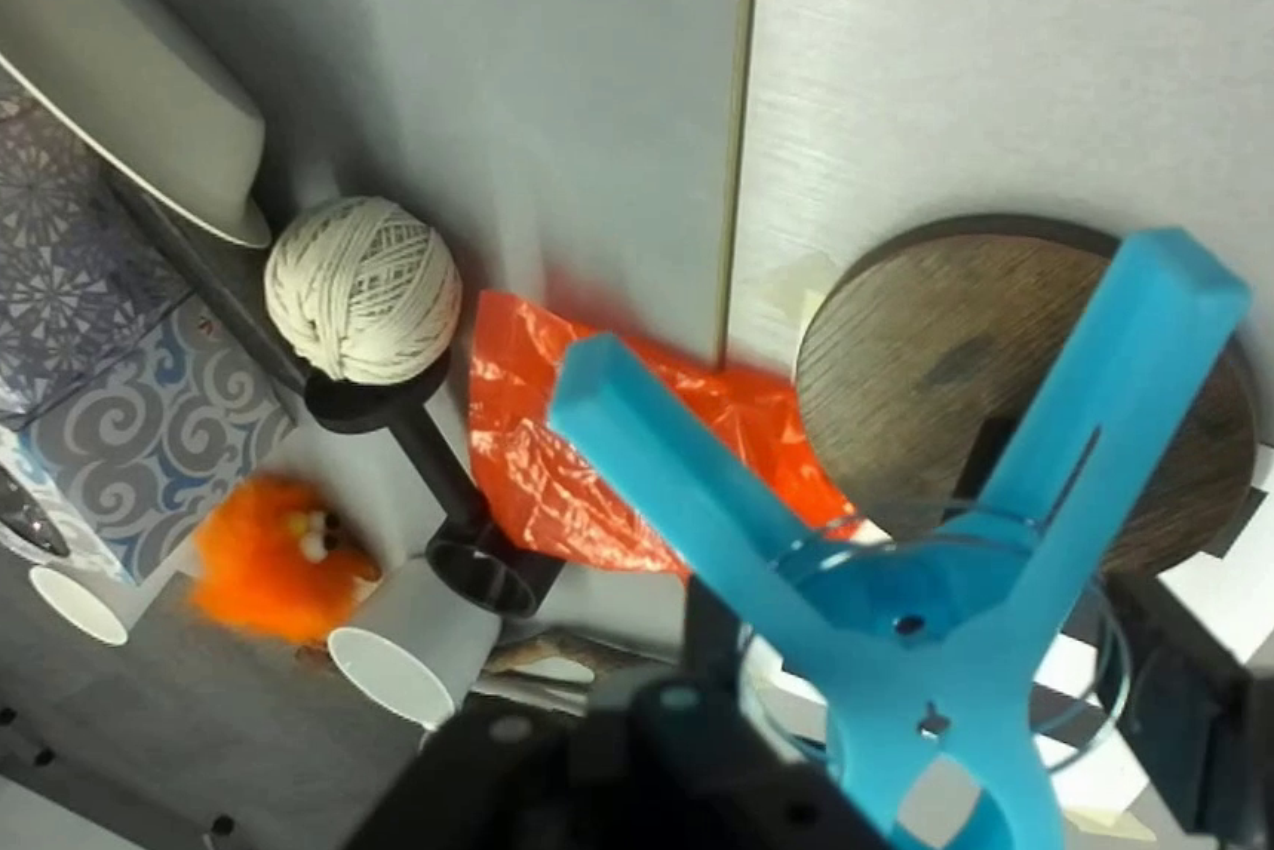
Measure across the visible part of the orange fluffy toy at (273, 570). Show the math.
Actual size ≈ 9.8 cm
Edge pixels: (223, 624), (330, 512)
Apparent size = sqrt((330 - 223)^2 + (624 - 512)^2) = 155 px
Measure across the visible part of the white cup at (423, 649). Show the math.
Actual size ≈ 8.0 cm
Edge pixels: (365, 604), (470, 686)
Apparent size = sqrt((470 - 365)^2 + (686 - 604)^2) = 133 px
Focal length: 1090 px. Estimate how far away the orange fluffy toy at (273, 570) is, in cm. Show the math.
Distance from the camera = focal length * actual size / apparent size = 1090 * 9.8 / 155 = 68.9 cm
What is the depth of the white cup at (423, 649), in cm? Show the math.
Distance from the camera = focal length * actual size / apparent size = 1090 * 8.0 / 133 = 65.6 cm
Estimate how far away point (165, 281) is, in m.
0.521
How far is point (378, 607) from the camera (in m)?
0.653
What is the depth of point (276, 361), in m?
0.527
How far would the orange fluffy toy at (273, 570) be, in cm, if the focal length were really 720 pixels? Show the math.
Distance from the camera = focal length * actual size / apparent size = 720 * 9.8 / 155 = 45.5 cm
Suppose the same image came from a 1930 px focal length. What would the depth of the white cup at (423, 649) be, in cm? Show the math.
Distance from the camera = focal length * actual size / apparent size = 1930 * 8.0 / 133 = 116.1 cm
